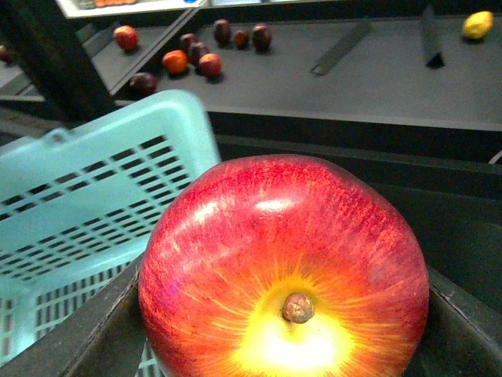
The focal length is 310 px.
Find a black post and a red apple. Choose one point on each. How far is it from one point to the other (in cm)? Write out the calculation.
Black post: at (51, 59), depth: about 75.6 cm
Red apple: at (282, 268), depth: about 6.5 cm
Gap across the image: about 60.1 cm
Depth gap = 75.6 - 6.5 = 69.1 cm
Straight-line distance = sqrt(gap across the image^2 + depth gap^2) = sqrt(60.1^2 + 69.1^2) = 91.6 cm
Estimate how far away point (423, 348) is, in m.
0.081
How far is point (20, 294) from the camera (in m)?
0.388
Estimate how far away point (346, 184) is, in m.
0.069
